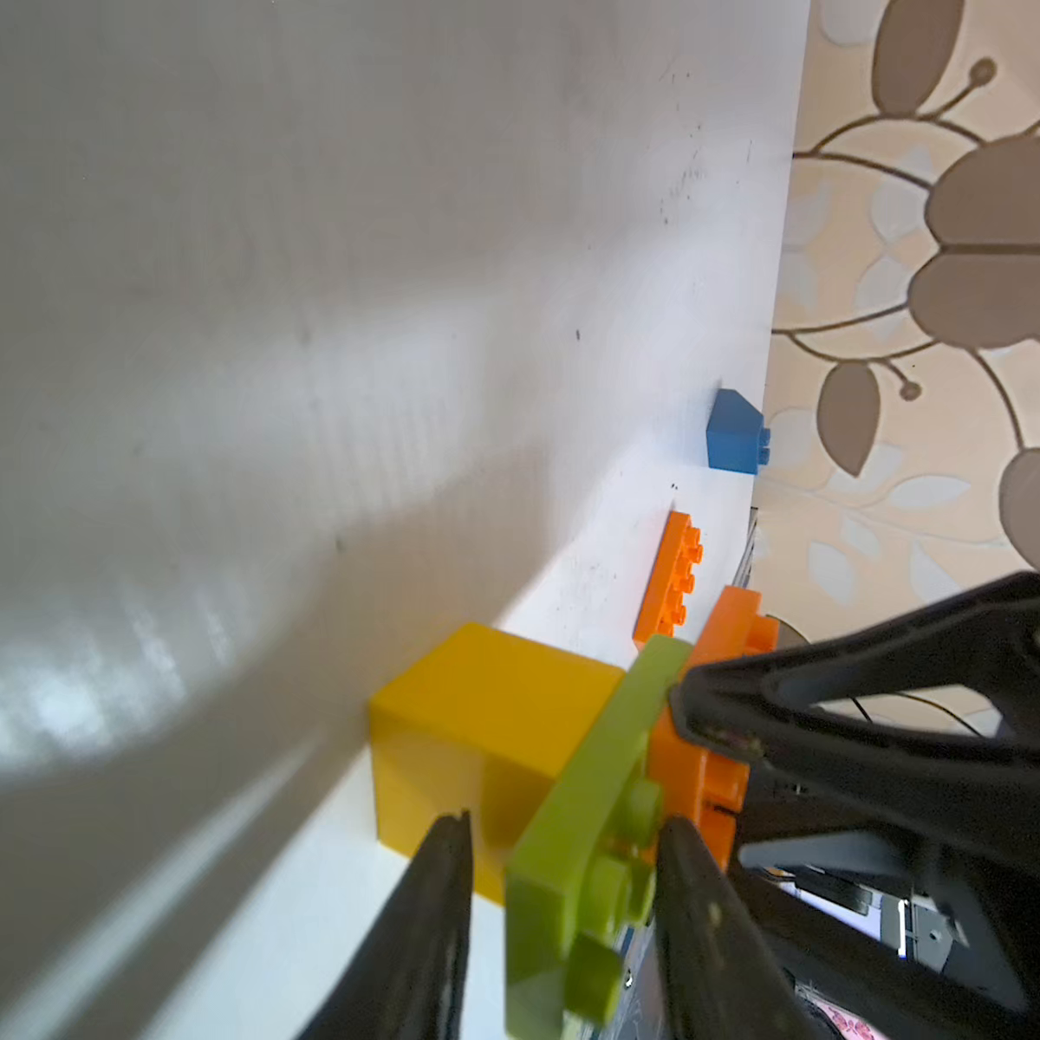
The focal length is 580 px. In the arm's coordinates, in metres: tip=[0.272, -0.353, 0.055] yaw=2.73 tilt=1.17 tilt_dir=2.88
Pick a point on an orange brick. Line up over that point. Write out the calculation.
Orange brick: pixel (694, 773)
Where the gripper would land: (419, 790)
Gap right in the picture ≈ 0.012 m
Gap up in the picture ≈ 0.011 m
Picture right, in the arm's axes = (cos(yaw), sin(yaw)) = (cos(2.73), sin(2.73)) = (-0.916, 0.400)
Picture up, in the arm's axes = (-sin(yaw), cos(yaw)) = (-0.400, -0.916)
Move = gap right * picture right + gap up * picture up = 0.012 * (-0.916, 0.400) + 0.011 * (-0.400, -0.916) = (-0.015, -0.005) m
New position = tip + move = (0.272, -0.353) + (-0.015, -0.005) = (0.257, -0.358) m
Length of the move = sqrt((-0.015)^2 + (-0.005)^2) = 0.016 m
Lined up already (within 0.02 m)? 0.016 < 0.02, so yes
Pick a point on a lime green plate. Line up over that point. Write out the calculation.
Lime green plate: pixel (593, 792)
Where the gripper would land: (419, 790)
Gap right in the picture ≈ -0.005 m (measured in the arm's xy plane; from this camera angle, the point appears right of the landing spot)
Gap up in the picture ≈ 0.016 m
Picture right, in the arm's axes = (cos(yaw), sin(yaw)) = (cos(2.73), sin(2.73)) = (-0.916, 0.400)
Picture up, in the arm's axes = (-sin(yaw), cos(yaw)) = (-0.400, -0.916)
Move = gap right * picture right + gap up * picture up = -0.005 * (-0.916, 0.400) + 0.016 * (-0.400, -0.916) = (-0.002, -0.017) m
New position = tip + move = (0.272, -0.353) + (-0.002, -0.017) = (0.270, -0.370) m
Length of the move = sqrt((-0.002)^2 + (-0.017)^2) = 0.017 m
Lined up already (within 0.02 m)? 0.017 < 0.02, so yes
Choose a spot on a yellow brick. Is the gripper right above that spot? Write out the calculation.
Yellow brick: pixel (484, 720)
Where the gripper would land: (419, 790)
Gap right in the picture ≈ 0.003 m
Gap up in the picture ≈ 0.016 m
Picture right, in the arm's axes = (cos(yaw), sin(yaw)) = (cos(2.73), sin(2.73)) = (-0.916, 0.400)
Picture up, in the arm's axes = (-sin(yaw), cos(yaw)) = (-0.400, -0.916)
Move = gap right * picture right + gap up * picture up = 0.003 * (-0.916, 0.400) + 0.016 * (-0.400, -0.916) = (-0.009, -0.013) m
New position = tip + move = (0.272, -0.353) + (-0.009, -0.013) = (0.263, -0.366) m
Length of the move = sqrt((-0.009)^2 + (-0.013)^2) = 0.016 m
Lined up (within 0.02 m)? 0.016 < 0.02, so yes
